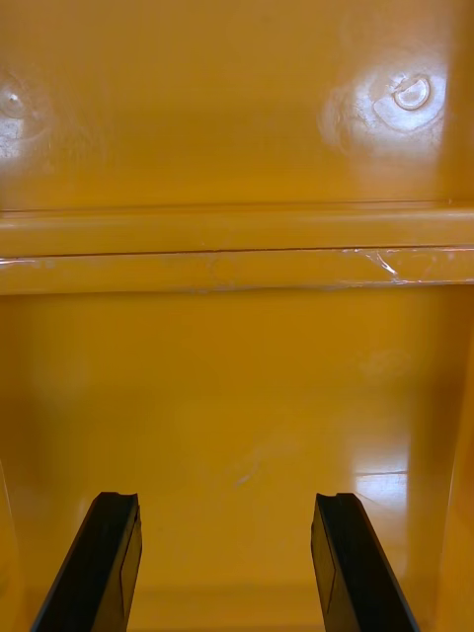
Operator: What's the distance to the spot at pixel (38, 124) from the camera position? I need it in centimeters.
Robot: The spot at pixel (38, 124) is at a depth of 20.5cm.
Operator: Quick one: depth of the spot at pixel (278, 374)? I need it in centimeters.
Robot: The estimated depth of the spot at pixel (278, 374) from the camera is 24.1cm.
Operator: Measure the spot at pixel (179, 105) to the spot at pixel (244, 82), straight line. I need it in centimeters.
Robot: A string stretched from the spot at pixel (179, 105) to the spot at pixel (244, 82) would measure 3.6cm.
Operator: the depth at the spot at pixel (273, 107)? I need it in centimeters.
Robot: The spot at pixel (273, 107) lies at roughly 20.4cm from the camera.
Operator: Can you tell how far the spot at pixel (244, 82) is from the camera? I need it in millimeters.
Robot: The spot at pixel (244, 82) appears at a camera distance of 201mm.
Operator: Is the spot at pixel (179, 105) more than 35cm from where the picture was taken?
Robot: No.
